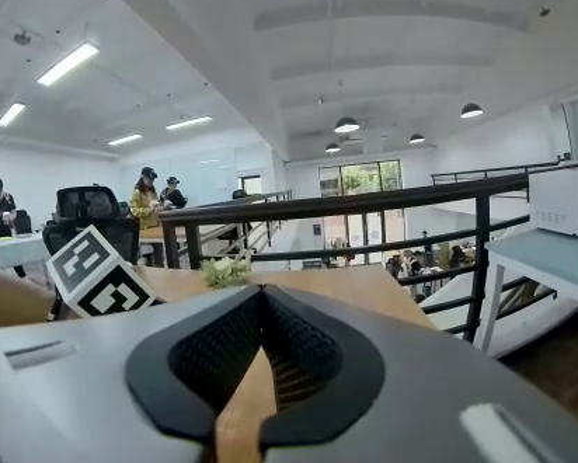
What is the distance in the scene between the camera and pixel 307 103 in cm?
529.8

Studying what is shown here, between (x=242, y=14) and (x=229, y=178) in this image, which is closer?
(x=242, y=14)

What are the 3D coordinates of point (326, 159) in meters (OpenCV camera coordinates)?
(1.254, -2.330, 6.633)

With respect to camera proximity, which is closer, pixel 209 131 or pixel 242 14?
pixel 242 14

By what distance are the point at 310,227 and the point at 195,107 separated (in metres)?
5.51

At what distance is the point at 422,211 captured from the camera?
7178 mm

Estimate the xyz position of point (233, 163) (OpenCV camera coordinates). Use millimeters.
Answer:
(-1488, -1808, 5342)

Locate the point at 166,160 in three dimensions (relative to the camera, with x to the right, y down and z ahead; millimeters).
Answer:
(-3599, -1978, 5335)

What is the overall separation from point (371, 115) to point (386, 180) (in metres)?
2.13

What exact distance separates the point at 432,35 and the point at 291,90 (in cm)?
341.3

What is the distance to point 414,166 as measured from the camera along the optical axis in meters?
6.40

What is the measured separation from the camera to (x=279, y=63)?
3.46 metres

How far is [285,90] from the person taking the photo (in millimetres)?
4477

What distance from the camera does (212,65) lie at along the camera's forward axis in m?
1.35

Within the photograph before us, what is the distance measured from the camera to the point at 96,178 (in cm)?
487.1

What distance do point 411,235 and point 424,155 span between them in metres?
2.93

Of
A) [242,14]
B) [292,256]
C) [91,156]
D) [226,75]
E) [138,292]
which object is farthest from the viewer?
[91,156]

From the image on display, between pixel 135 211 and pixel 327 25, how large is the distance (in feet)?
13.28

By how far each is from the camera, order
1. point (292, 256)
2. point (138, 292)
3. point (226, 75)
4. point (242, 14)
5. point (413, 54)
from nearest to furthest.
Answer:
point (138, 292) < point (292, 256) < point (226, 75) < point (242, 14) < point (413, 54)

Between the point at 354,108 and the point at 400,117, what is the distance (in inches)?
63.30

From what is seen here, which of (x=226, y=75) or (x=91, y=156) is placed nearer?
(x=226, y=75)

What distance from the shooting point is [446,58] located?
3295 mm

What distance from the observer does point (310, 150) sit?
21.594ft
